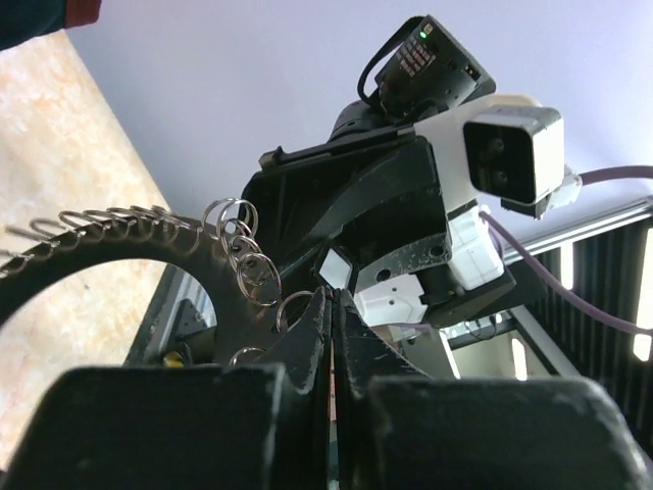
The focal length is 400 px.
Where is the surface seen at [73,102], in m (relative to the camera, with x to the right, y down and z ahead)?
(-0.326, -0.181, 0.499)

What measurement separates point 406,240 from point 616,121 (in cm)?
79.7

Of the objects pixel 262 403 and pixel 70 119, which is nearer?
pixel 262 403

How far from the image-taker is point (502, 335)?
4437 mm

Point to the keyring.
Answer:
(257, 278)

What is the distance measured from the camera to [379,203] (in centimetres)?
20.3

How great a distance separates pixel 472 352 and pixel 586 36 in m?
4.320

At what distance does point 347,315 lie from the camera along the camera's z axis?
112mm

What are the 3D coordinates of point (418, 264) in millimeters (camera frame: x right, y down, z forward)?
(50, 11, 227)

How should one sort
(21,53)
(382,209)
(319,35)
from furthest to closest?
(319,35) > (21,53) > (382,209)

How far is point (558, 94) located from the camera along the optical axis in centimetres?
73.1

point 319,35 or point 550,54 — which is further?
point 550,54

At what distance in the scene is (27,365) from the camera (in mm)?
313

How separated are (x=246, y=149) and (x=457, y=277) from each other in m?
0.438

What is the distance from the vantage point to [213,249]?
17.7 centimetres

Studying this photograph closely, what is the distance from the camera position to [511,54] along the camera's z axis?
2.252ft

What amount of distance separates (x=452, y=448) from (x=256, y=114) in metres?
0.721

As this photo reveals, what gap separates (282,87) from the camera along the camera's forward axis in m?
0.678
